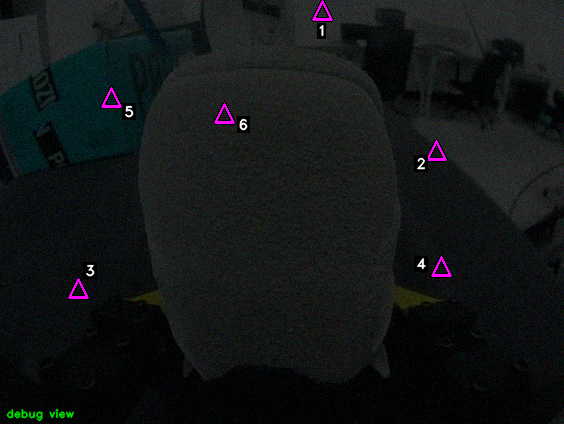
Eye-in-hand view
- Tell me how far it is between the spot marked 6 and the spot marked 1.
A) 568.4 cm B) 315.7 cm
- B
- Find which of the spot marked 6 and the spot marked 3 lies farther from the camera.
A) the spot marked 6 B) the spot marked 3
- B
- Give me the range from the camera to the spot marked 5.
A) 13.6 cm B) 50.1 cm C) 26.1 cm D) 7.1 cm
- C
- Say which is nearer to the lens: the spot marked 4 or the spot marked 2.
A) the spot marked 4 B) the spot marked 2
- A
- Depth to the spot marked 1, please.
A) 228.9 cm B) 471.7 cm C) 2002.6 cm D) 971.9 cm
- A
